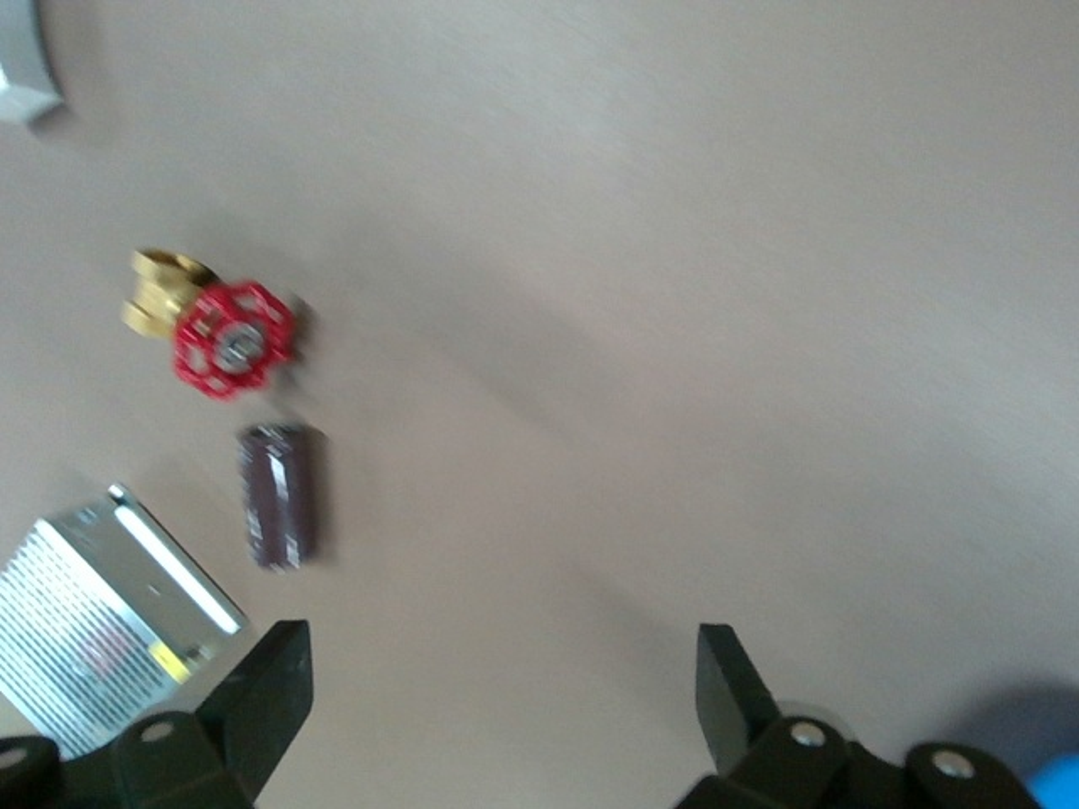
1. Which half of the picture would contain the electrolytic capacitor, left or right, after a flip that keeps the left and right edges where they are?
left
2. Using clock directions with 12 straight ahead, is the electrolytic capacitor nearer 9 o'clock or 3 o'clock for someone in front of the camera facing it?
3 o'clock
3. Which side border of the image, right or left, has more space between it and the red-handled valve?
right
